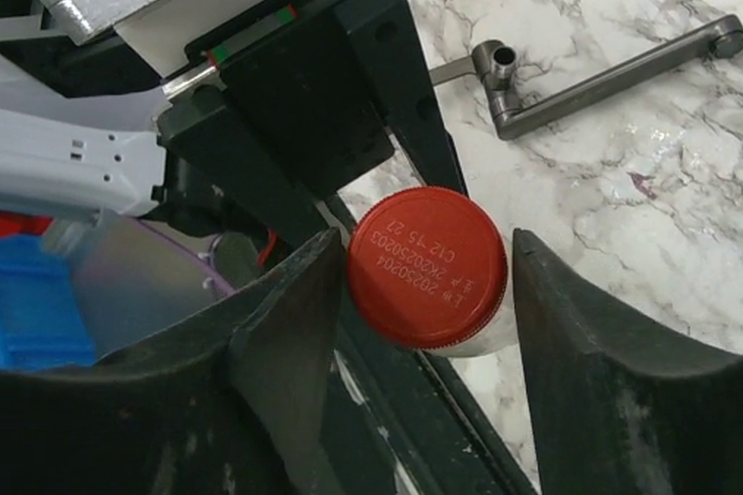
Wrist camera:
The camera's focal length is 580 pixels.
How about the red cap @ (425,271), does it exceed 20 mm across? yes
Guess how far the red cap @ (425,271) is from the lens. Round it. 5 in
